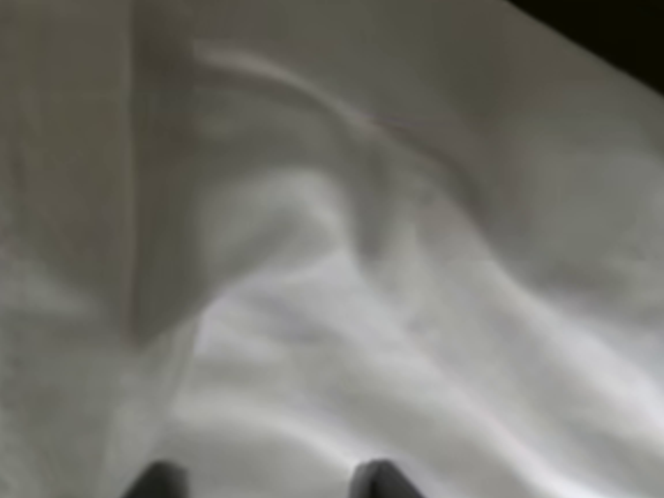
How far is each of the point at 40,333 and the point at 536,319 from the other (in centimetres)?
7.1

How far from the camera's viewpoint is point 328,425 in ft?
0.456

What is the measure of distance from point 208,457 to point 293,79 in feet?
0.252

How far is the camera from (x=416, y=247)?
0.114 meters

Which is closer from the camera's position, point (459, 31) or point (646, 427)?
point (459, 31)

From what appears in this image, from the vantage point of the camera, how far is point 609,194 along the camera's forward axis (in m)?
0.109

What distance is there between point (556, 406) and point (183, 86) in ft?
0.261

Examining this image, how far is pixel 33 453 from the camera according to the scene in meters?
0.096

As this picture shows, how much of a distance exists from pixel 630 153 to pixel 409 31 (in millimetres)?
36

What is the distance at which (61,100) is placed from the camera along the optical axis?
86 millimetres

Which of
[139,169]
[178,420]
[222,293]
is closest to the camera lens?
[139,169]

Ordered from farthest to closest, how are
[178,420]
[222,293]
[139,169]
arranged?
[178,420] > [222,293] > [139,169]

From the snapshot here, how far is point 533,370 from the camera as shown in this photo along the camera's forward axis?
122 mm

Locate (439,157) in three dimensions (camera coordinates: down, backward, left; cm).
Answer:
(-1.3, -10.7, -1.5)

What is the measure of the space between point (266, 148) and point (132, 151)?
0.061 feet

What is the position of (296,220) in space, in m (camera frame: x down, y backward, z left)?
(-0.004, -0.109, 0.005)

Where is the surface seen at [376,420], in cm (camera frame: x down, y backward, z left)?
(3.1, -13.9, -0.8)

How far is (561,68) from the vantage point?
106 mm

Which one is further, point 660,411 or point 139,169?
point 660,411

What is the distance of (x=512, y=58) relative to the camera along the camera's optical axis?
0.347 feet

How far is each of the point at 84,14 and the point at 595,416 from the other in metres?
0.100

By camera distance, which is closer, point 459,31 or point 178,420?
point 459,31

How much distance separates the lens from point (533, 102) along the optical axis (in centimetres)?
10.7
